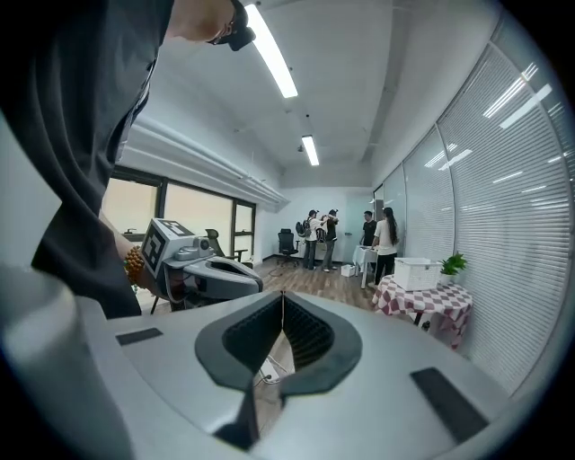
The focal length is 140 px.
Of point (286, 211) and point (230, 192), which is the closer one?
point (230, 192)

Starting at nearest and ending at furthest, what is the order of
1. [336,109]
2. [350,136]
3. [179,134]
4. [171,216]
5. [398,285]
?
[398,285], [179,134], [171,216], [336,109], [350,136]

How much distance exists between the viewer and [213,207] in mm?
2630

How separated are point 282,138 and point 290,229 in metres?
2.78

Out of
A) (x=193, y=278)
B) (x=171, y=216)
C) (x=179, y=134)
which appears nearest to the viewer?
(x=193, y=278)

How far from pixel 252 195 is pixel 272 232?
161.2 centimetres

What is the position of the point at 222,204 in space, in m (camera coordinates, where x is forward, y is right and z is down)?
(2.854, -1.414, -0.460)

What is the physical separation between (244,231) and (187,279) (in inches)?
143.43

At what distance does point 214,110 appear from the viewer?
181.4 centimetres

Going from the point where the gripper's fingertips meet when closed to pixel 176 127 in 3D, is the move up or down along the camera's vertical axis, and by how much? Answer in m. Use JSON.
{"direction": "up", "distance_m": 1.418}

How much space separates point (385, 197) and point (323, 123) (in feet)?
7.14

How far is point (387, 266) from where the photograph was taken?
2.04 m

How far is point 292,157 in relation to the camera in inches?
157.75

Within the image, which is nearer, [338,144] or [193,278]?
[193,278]

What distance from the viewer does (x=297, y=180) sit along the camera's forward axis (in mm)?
4593

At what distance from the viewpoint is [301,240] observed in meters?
3.96

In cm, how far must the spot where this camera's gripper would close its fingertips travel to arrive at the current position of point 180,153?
217.0

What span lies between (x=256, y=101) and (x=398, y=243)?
11.791ft

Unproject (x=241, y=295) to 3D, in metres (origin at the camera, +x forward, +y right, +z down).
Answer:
(0.152, -0.055, 0.086)

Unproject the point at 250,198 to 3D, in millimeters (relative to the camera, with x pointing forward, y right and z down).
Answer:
(3488, -938, -712)

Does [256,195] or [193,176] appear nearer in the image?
[193,176]

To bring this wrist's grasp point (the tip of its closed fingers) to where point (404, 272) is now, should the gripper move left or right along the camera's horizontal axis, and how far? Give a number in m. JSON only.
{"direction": "right", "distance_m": 0.908}

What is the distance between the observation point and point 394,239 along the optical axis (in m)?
1.92

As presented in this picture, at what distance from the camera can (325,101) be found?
6.259 ft

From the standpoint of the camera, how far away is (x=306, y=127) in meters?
2.57

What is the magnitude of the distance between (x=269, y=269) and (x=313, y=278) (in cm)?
111.3

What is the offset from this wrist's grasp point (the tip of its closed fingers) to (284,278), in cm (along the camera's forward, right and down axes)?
(273.3, -2.3, 112.5)
